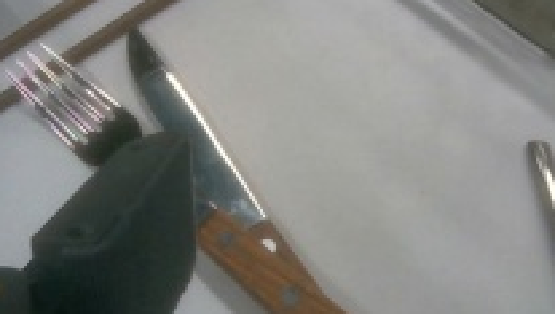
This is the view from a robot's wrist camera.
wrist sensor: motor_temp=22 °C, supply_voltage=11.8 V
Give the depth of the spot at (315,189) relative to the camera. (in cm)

Depth: 21.0 cm.

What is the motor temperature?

22 °C

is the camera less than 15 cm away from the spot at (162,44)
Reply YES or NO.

NO

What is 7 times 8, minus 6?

50

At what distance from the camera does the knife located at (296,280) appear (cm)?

It's roughly 17.2 cm from the lens.

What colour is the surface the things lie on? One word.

White

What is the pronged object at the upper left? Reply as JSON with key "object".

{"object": "fork"}

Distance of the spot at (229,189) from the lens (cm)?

The camera is 20.8 cm from the spot at (229,189).

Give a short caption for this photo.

Knife and fork near a gripper

